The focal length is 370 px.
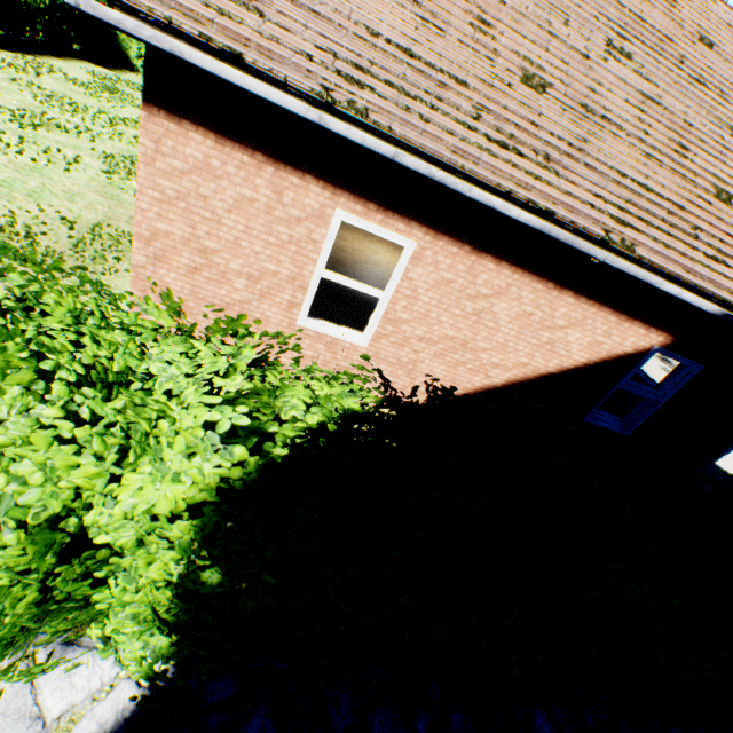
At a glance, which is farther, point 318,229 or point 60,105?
point 60,105

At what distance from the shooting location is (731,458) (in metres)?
10.7

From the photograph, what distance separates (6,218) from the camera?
5961 mm

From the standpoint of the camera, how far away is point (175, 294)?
471 centimetres

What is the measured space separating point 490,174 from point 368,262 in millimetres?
8042

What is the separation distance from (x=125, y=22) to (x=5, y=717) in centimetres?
486

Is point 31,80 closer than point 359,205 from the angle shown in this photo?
No

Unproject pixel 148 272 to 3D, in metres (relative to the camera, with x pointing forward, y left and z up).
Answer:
(4.52, 2.69, 1.17)

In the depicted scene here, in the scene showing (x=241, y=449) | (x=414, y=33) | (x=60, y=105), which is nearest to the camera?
(x=241, y=449)

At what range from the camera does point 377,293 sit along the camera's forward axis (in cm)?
479

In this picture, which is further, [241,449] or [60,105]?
[60,105]

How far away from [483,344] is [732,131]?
556 cm

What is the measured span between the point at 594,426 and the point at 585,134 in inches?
177

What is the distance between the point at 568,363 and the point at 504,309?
4.92 feet

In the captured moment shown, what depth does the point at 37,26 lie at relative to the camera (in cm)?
1830

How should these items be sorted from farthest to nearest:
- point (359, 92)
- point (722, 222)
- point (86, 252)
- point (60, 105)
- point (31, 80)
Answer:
1. point (31, 80)
2. point (60, 105)
3. point (86, 252)
4. point (722, 222)
5. point (359, 92)

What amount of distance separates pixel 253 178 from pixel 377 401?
3.11 m

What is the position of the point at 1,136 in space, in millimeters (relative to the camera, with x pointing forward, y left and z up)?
(8328, 8289, 5218)

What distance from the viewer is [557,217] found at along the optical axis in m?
4.08

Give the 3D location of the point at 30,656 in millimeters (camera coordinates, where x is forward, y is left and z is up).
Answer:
(2348, 2153, -1860)

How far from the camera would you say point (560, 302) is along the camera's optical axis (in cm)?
497

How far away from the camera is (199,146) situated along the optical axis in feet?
12.5

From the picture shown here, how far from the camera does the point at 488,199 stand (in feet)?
12.4
